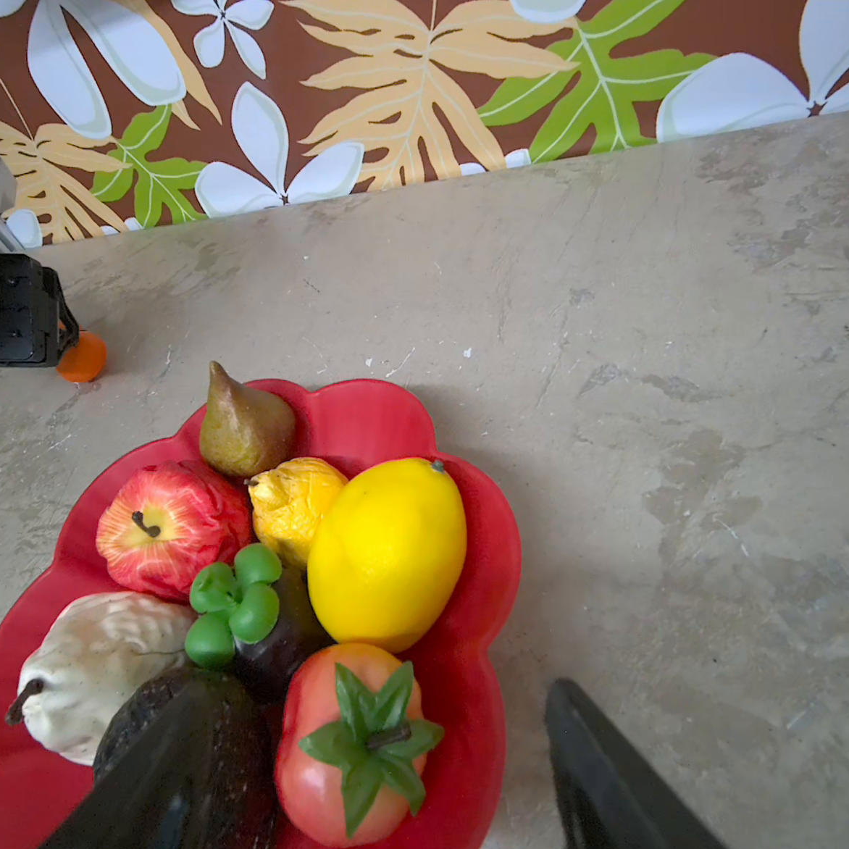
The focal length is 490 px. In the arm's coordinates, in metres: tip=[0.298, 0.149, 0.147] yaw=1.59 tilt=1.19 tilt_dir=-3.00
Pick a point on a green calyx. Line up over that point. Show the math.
Green calyx: pixel (372, 744)
Where the gripper would land: (449, 781)
Offset right in the image ≈ -0.021 m
Offset up in the image ≈ 0.007 m
Image right, in the arm's axes = (cos(yaw), sin(yaw)) = (cos(1.59), sin(1.59)) = (-0.019, 1.000)
Image up, in the arm's axes = (-sin(yaw), cos(yaw)) = (-1.000, -0.019)
Move = offset right * image right + offset up * image up = -0.021 * (-0.019, 1.000) + 0.007 * (-1.000, -0.019) = (-0.007, -0.021) m
New position = tip + move = (0.298, 0.149) + (-0.007, -0.021) = (0.291, 0.128) m
Distance to move = sqrt((-0.007)^2 + (-0.021)^2) = 0.022 m
Lined up before moving (within 0.02 m)? 0.022 >= 0.02, so no
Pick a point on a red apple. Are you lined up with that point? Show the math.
Red apple: pixel (174, 523)
Where the gripper would land: (449, 781)
Offset right in the image ≈ -0.115 m
Offset up in the image ≈ 0.096 m
Image right, in the arm's axes = (cos(yaw), sin(yaw)) = (cos(1.59), sin(1.59)) = (-0.019, 1.000)
Image up, in the arm's axes = (-sin(yaw), cos(yaw)) = (-1.000, -0.019)
Move = offset right * image right + offset up * image up = -0.115 * (-0.019, 1.000) + 0.096 * (-1.000, -0.019) = (-0.094, -0.117) m
New position = tip + move = (0.298, 0.149) + (-0.094, -0.117) = (0.204, 0.032) m
Distance to move = sqrt((-0.094)^2 + (-0.117)^2) = 0.150 m
Lined up (within 0.02 m)? 0.150 >= 0.02, so no
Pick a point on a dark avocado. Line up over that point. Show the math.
Dark avocado: pixel (180, 804)
Where the gripper would land: (449, 781)
Offset right in the image ≈ -0.029 m
Offset up in the image ≈ -0.014 m
Image right, in the arm's axes = (cos(yaw), sin(yaw)) = (cos(1.59), sin(1.59)) = (-0.019, 1.000)
Image up, in the arm's axes = (-sin(yaw), cos(yaw)) = (-1.000, -0.019)
Move = offset right * image right + offset up * image up = -0.029 * (-0.019, 1.000) + (-0.014) * (-1.000, -0.019) = (0.015, -0.029) m
New position = tip + move = (0.298, 0.149) + (0.015, -0.029) = (0.313, 0.120) m
Distance to move = sqrt(0.015^2 + (-0.029)^2) = 0.033 m
Lined up before moving (within 0.02 m)? 0.033 >= 0.02, so no
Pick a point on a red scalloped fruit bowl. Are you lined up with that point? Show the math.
Red scalloped fruit bowl: pixel (363, 421)
Where the gripper would land: (449, 781)
Offset right in the image ≈ -0.032 m
Offset up in the image ≈ 0.160 m
Image right, in the arm's axes = (cos(yaw), sin(yaw)) = (cos(1.59), sin(1.59)) = (-0.019, 1.000)
Image up, in the arm's axes = (-sin(yaw), cos(yaw)) = (-1.000, -0.019)
Move = offset right * image right + offset up * image up = -0.032 * (-0.019, 1.000) + 0.160 * (-1.000, -0.019) = (-0.159, -0.035) m
New position = tip + move = (0.298, 0.149) + (-0.159, -0.035) = (0.139, 0.114) m
Distance to move = sqrt((-0.159)^2 + (-0.035)^2) = 0.163 m
Lined up (within 0.02 m)? 0.163 >= 0.02, so no
